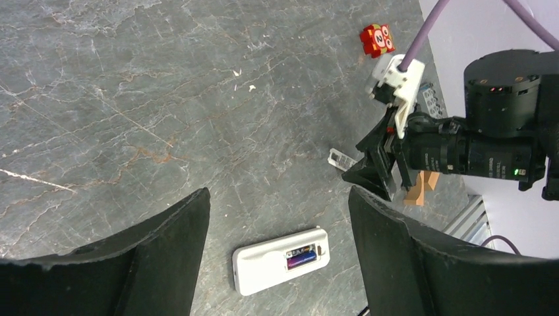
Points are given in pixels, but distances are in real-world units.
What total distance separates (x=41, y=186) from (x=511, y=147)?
39.9 cm

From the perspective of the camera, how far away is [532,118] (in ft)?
0.751

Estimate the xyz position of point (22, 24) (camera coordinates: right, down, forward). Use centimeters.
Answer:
(-21.0, -10.8, 22.7)

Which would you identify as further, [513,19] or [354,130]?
[513,19]

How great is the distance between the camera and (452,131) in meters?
0.286

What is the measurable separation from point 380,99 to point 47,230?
31.0 centimetres

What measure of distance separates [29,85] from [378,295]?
11.39 inches

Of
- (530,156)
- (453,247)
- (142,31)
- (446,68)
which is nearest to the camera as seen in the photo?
(453,247)

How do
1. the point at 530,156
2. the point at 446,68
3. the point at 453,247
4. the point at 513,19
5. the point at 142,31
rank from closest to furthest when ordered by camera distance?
the point at 453,247 → the point at 530,156 → the point at 142,31 → the point at 513,19 → the point at 446,68

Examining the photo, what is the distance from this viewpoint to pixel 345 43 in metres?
0.462

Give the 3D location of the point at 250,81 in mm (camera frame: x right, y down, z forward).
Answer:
(-40, -93, 348)

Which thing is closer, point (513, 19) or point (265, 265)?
point (265, 265)

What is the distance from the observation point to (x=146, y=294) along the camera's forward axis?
0.248ft

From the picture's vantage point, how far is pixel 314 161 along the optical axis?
1.296 feet

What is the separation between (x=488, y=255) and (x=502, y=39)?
2.341ft

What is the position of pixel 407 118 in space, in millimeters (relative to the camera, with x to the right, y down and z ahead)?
(137, -44, 313)

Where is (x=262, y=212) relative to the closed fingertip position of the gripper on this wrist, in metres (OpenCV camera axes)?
(-0.024, 0.046, 0.189)

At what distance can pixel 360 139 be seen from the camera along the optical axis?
0.458 m

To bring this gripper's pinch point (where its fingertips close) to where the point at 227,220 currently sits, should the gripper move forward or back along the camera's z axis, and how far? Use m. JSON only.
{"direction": "forward", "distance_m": 0.163}

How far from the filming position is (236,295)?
0.309 metres

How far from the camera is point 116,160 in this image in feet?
0.839

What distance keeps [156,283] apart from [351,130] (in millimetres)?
400

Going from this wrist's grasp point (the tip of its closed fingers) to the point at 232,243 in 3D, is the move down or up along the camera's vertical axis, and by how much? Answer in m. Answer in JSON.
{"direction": "down", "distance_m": 0.075}

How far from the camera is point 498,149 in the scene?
258 mm

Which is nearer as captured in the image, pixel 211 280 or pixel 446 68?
pixel 211 280

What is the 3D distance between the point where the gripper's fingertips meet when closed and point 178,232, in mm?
61

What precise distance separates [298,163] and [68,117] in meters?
0.249
